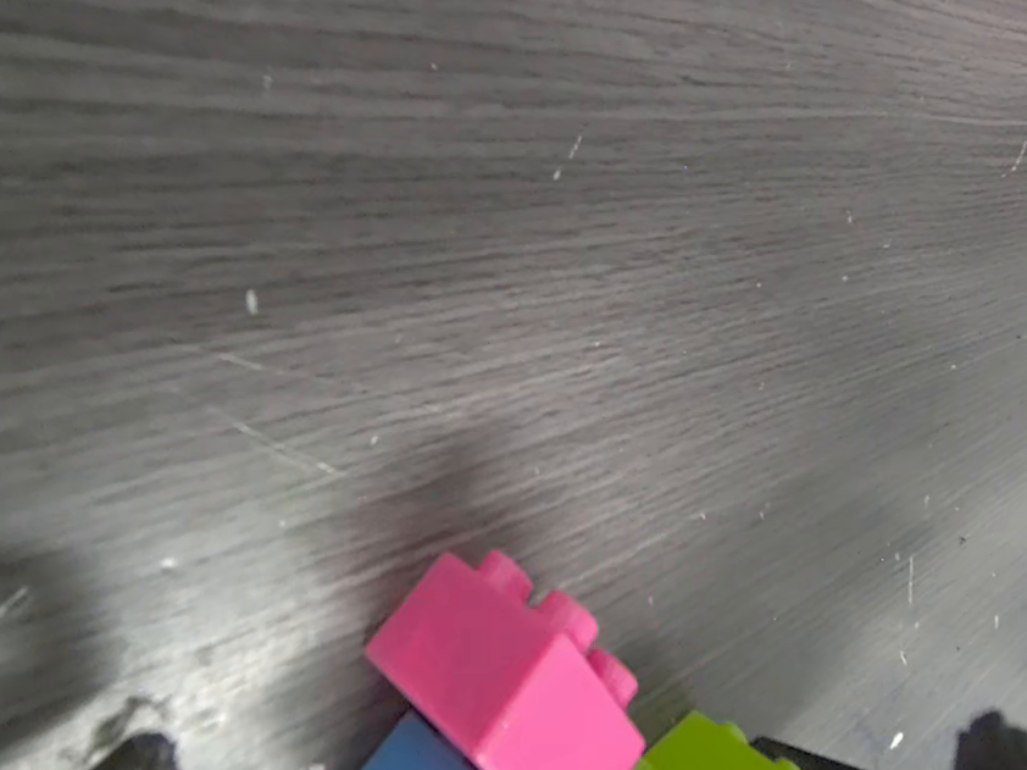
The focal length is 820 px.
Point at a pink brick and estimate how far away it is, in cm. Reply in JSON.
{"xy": [494, 663], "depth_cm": 11.6}
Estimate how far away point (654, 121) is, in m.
0.15
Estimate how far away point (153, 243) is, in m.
0.10
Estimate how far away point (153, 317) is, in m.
0.10
